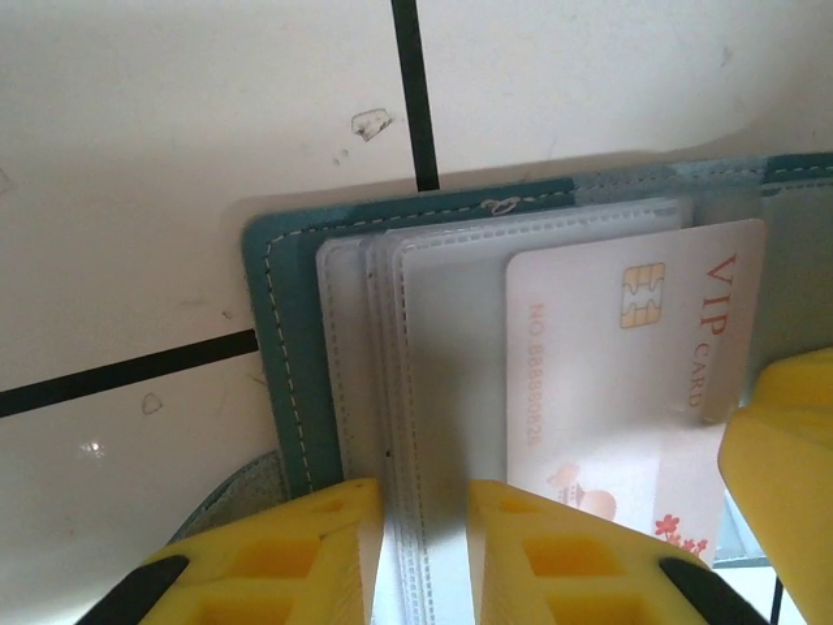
Operator: Test item: indicate whether the card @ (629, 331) is located left or right of the gripper.
Robot: Right
Operator: Quick one: depth of the card (cm)?
Robot: Approximately 9.3 centimetres
Operator: Where is the card vertically relative to where my hand is pointing, in the wrist camera image (cm)?
Robot: Up: 2.8 centimetres
